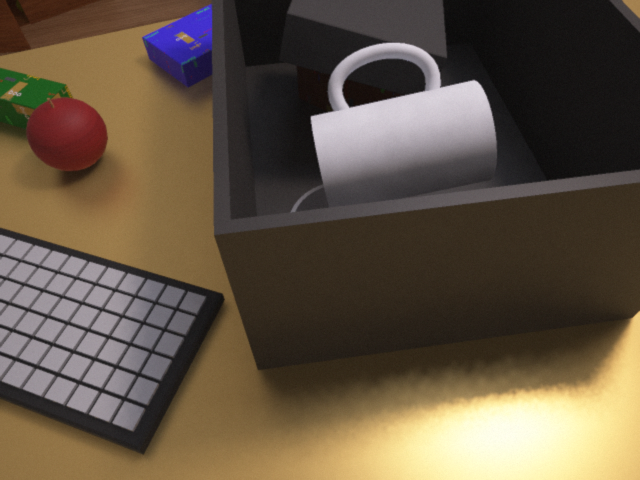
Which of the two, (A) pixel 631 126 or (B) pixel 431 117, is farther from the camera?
(A) pixel 631 126

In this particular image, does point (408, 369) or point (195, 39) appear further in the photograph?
point (195, 39)

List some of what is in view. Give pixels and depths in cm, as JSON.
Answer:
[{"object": "mug", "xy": [403, 136], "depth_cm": 32.0}]

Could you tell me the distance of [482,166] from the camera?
0.328m

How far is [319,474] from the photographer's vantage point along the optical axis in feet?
1.119

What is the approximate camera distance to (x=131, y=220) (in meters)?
0.481

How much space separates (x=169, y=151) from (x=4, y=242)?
0.177 meters

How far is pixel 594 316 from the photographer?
391 millimetres

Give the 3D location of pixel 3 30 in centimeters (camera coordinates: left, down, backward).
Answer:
(118.9, -78.7, -190.1)

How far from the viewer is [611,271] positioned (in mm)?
337

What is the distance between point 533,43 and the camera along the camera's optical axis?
1.592 feet

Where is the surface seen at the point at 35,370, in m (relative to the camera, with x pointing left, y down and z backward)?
(0.212, 0.097, -0.377)

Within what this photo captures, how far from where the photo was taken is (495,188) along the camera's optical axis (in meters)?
0.264

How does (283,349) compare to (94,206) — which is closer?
(283,349)

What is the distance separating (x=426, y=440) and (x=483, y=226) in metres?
0.166

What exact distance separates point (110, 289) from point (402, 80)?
30.1cm

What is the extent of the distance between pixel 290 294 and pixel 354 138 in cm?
10.7

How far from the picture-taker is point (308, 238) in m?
0.264
